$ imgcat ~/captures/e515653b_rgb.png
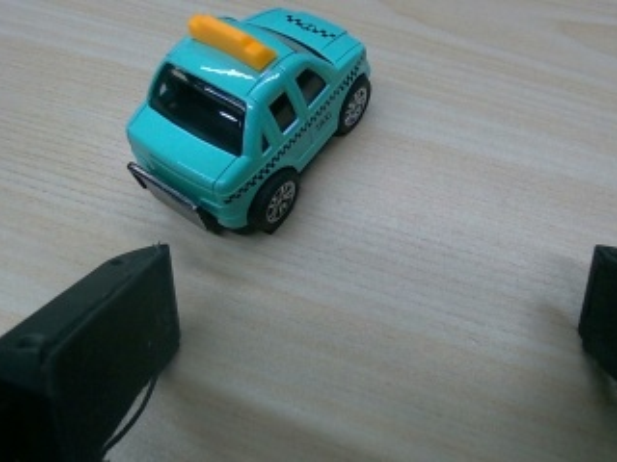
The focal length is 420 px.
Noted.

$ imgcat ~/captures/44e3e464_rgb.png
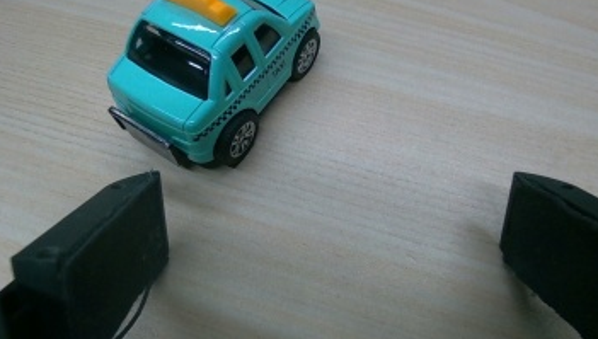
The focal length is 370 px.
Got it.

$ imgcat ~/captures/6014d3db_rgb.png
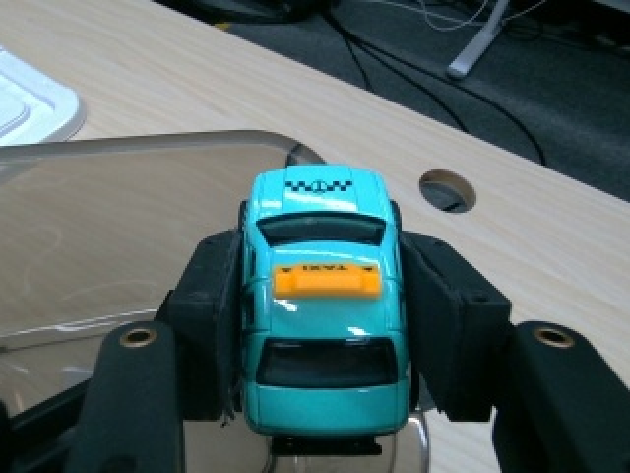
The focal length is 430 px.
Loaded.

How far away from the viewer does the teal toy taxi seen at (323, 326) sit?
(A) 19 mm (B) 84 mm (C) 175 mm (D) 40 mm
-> B
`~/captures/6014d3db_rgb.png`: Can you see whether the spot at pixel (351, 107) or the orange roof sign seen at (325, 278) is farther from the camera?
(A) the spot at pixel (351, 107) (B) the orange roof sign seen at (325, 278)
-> A
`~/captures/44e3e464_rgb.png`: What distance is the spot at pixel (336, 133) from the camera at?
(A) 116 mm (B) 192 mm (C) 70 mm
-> A
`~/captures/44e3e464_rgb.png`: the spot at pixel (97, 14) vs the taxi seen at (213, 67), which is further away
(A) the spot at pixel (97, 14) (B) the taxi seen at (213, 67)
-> A
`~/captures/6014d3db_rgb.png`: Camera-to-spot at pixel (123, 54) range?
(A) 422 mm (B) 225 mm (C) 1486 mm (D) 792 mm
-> A
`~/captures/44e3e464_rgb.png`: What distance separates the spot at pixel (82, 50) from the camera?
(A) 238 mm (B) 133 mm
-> B
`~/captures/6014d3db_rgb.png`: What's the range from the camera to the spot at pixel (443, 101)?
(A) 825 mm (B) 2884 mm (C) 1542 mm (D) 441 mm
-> C
